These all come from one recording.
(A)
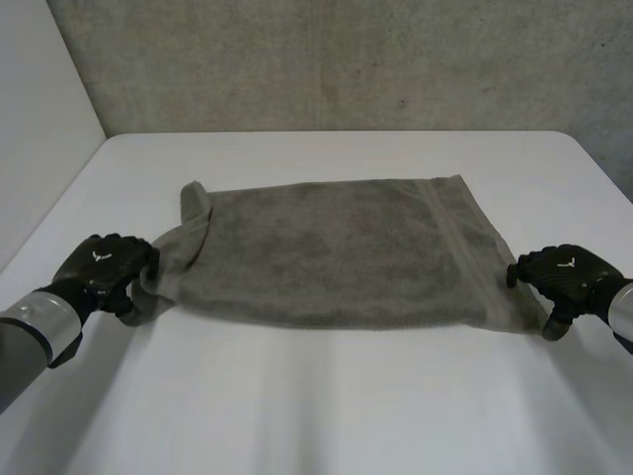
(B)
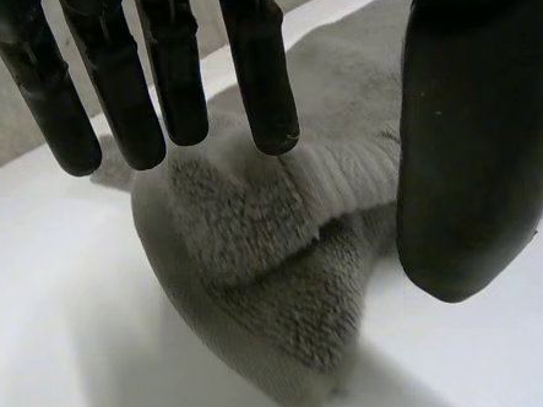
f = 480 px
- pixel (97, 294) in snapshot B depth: 251 millimetres
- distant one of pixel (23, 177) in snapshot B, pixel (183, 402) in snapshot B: Pixel (23, 177) in snapshot B
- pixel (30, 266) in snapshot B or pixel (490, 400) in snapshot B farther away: Pixel (30, 266) in snapshot B
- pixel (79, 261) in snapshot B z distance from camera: 290 millimetres
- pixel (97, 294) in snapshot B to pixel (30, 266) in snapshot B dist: 88 millimetres
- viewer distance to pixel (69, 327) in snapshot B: 235 millimetres
